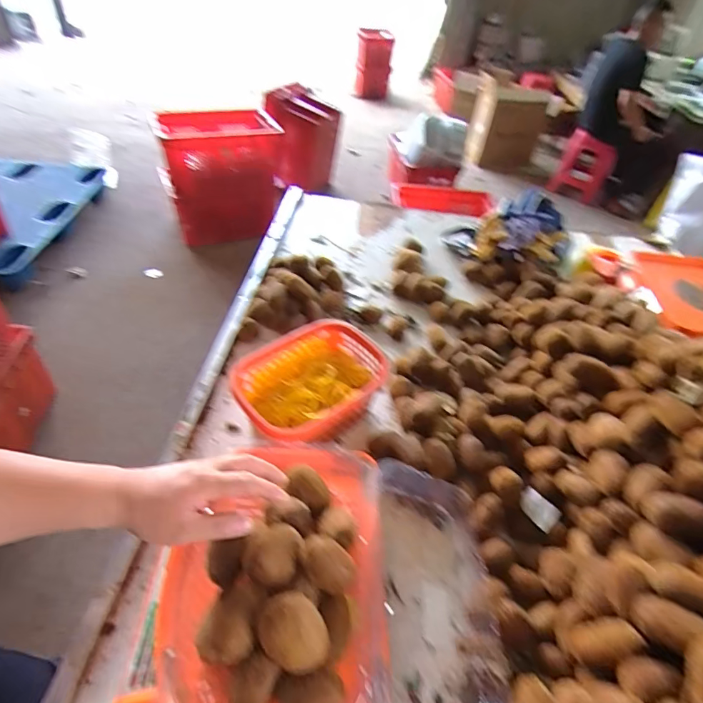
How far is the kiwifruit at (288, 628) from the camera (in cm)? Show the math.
Edges: (292, 591), (292, 674)
True size ≈ 7.4 cm
Apparent size = 674 - 591 = 83 px
Focal length ≈ 420 px
Depth = focal length * true size / apparent size = 420 * 7.4 / 83 = 37.4 cm
